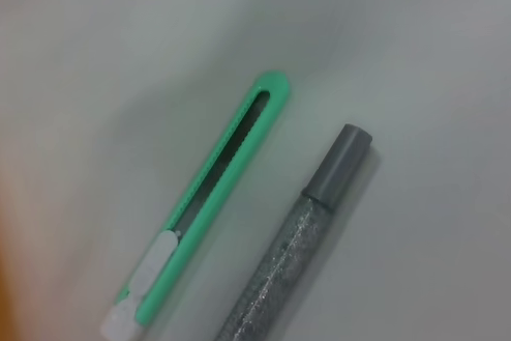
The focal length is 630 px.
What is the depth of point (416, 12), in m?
0.263
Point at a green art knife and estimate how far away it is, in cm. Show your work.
Location: (207, 208)
Edge pixels: (181, 198), (213, 219)
Apparent size = √((213 - 181)² + (219 - 198)²) = 38 px
Real size ≈ 1.6 cm
Depth = focal length · real size / apparent size = 630 · 1.6 / 38 = 26.5 cm
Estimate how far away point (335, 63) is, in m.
0.269
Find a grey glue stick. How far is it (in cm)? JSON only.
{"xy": [290, 275], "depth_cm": 23.2}
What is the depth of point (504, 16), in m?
0.249
